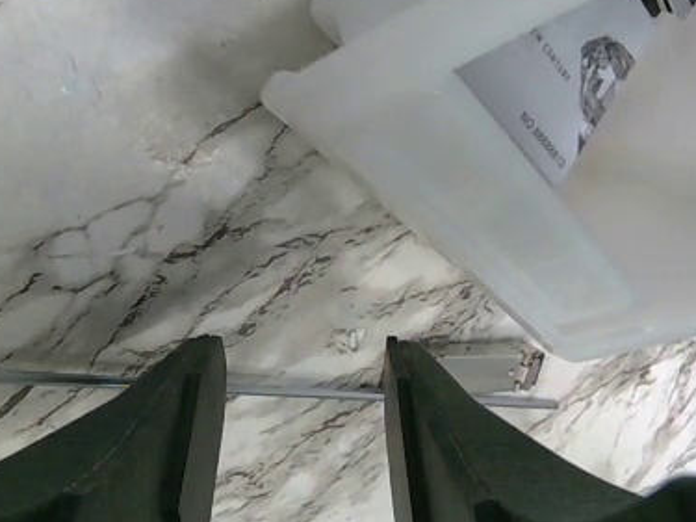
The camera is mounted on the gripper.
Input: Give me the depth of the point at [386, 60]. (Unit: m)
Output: 0.119m
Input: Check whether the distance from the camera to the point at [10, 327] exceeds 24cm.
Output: nope
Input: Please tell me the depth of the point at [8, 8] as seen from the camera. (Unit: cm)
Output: 12.4cm
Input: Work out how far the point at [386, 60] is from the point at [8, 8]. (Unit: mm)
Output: 66mm
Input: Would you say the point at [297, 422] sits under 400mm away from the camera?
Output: yep
